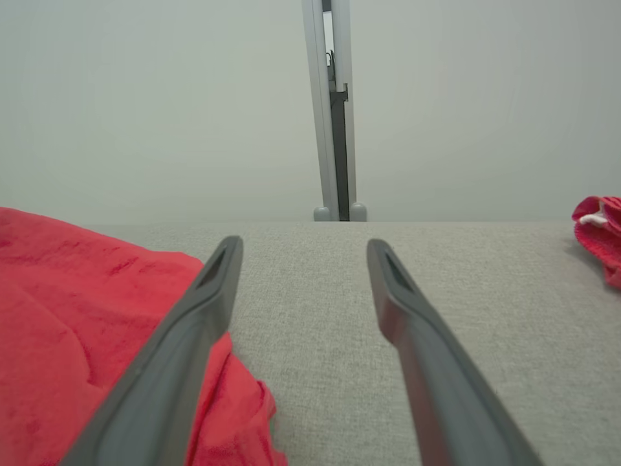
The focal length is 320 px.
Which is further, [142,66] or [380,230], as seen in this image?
[142,66]

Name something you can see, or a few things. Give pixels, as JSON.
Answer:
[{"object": "garment", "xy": [26, 323]}]

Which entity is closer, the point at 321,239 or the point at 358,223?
the point at 321,239

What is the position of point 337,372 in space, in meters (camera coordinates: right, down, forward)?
(0.017, 0.090, 0.196)

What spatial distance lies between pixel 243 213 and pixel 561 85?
69.4cm

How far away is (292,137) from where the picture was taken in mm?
689

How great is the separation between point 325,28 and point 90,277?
0.592 meters

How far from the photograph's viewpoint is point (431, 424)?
5.7 cm

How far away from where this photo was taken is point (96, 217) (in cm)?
87.9

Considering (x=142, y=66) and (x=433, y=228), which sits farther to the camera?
(x=142, y=66)

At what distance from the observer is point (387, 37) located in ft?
1.914

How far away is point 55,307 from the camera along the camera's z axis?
0.215m

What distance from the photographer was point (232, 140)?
714mm

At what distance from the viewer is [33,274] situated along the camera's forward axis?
21.4 centimetres

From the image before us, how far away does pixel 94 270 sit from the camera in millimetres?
234

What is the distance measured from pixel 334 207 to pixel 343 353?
0.564 metres

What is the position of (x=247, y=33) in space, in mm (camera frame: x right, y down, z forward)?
(-121, -381, 615)

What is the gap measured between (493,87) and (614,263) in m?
0.459
